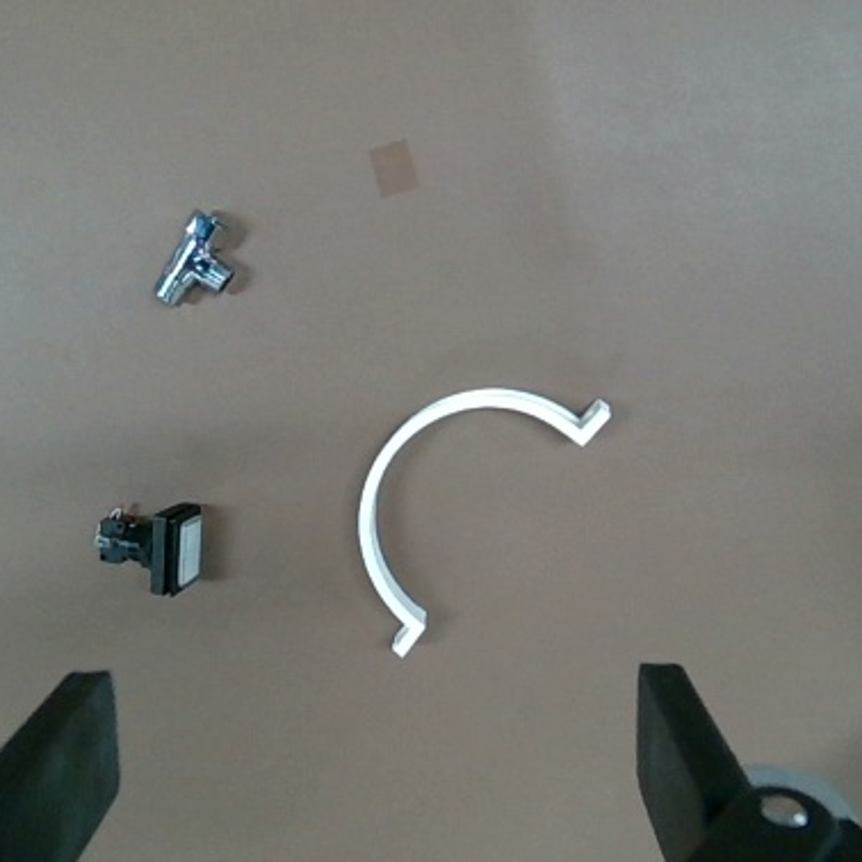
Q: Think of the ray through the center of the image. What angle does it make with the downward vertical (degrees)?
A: Roughly 11 degrees.
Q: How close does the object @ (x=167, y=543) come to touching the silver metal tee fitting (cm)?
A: Roughly 12.3cm.
